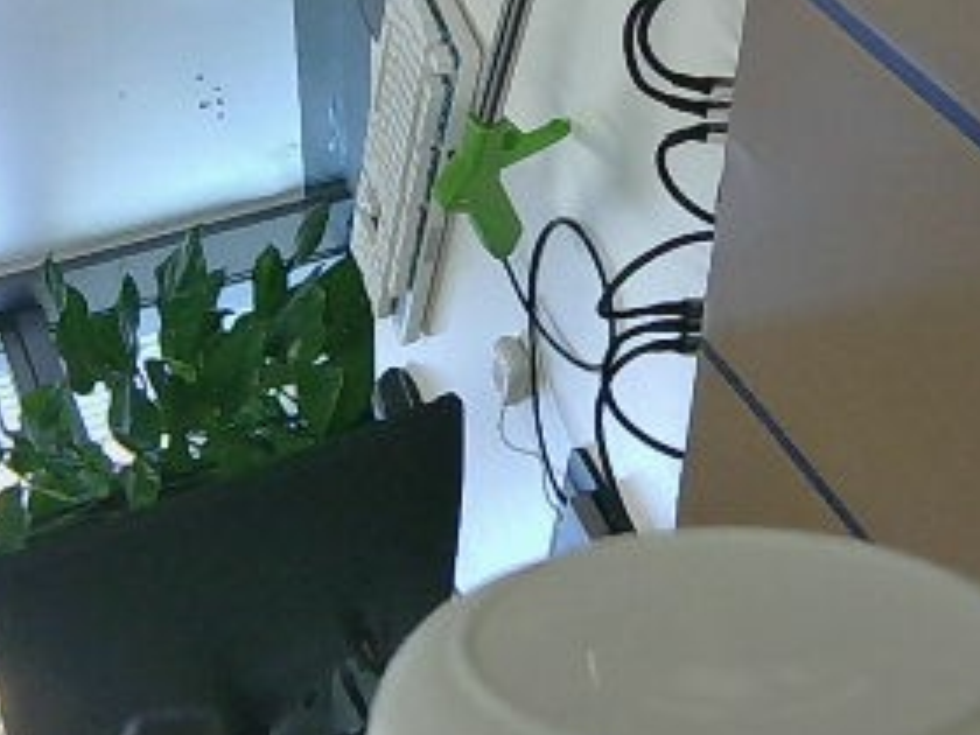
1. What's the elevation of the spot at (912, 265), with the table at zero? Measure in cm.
0.0 cm
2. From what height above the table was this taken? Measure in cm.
38.0 cm
